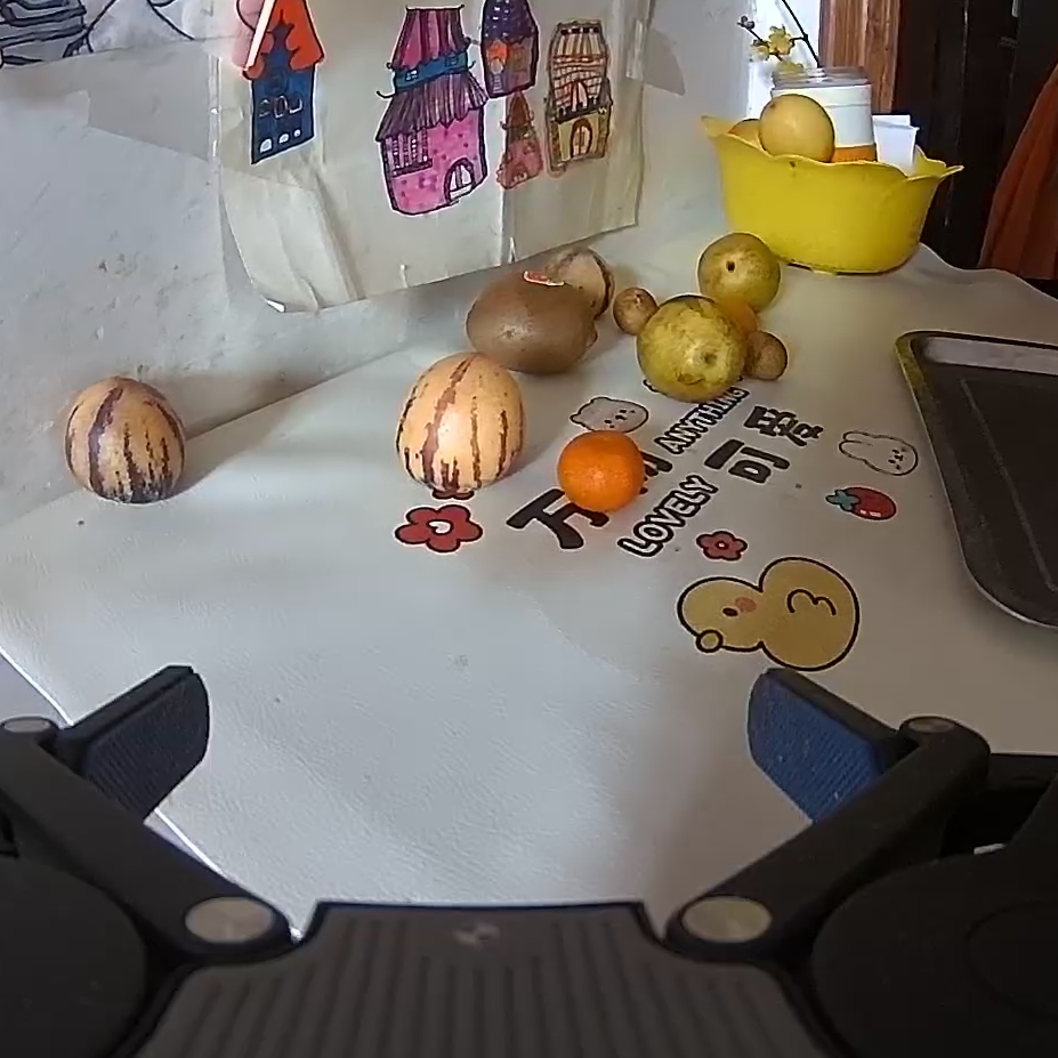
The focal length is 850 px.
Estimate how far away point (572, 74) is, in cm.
49.7
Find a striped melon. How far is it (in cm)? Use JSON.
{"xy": [460, 433], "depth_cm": 31.4}
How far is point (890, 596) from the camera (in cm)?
27.7
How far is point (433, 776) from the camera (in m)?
0.21
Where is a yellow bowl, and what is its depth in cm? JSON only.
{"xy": [828, 216], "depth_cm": 56.5}
